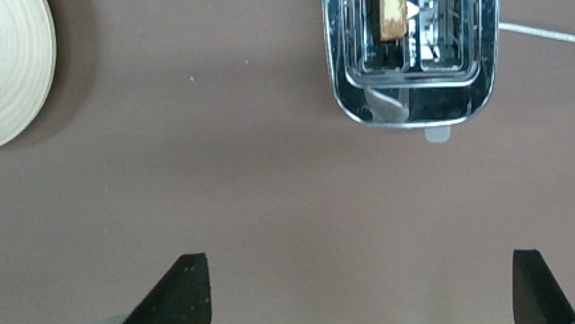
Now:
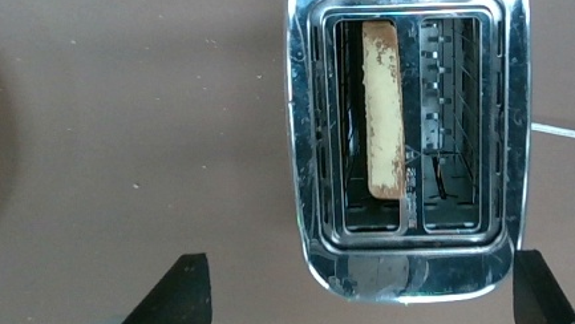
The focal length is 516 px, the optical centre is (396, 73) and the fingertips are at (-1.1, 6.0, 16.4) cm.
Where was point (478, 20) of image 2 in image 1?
out of view
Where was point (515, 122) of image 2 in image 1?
out of view
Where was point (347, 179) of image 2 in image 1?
[365, 36]
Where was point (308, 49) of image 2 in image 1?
out of view
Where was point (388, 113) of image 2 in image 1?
out of view
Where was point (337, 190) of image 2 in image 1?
[358, 41]
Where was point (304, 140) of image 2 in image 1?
out of view
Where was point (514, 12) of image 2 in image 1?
out of view
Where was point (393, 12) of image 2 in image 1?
out of view
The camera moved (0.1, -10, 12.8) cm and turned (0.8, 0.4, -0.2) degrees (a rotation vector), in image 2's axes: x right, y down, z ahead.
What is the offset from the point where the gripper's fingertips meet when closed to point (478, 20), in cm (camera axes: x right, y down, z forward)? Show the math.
Same point in image 1: out of view, so can't triangulate
Estimated depth ≈ 31.4 cm
Right of the camera = (x - centre x) · depth / focal length = (478 - 396) · 31.4 / 516 = 5.0 cm
Down from the camera = (y - centre y) · depth / focal length = (20 - 73) · 31.4 / 516 = -3.2 cm
Offset = (right, down, depth) - fingertips = (5.0, -3.2, 31.4) - (-1.1, 6.0, 16.4) = (6.1, -9.2, 15.0) cm
Between the fingers? no
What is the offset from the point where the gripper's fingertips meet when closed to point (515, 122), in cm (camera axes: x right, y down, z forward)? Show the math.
Same point in image 1: out of view, so can't triangulate
Estimated depth ≈ 32.4 cm
Right of the camera = (x - centre x) · depth / focal length = (515 - 396) · 32.4 / 516 = 7.5 cm
Down from the camera = (y - centre y) · depth / focal length = (122 - 73) · 32.4 / 516 = 3.1 cm
Offset = (right, down, depth) - fingertips = (7.5, 3.1, 32.4) - (-1.1, 6.0, 16.4) = (8.6, -2.9, 16.0) cm
Between the fingers? no
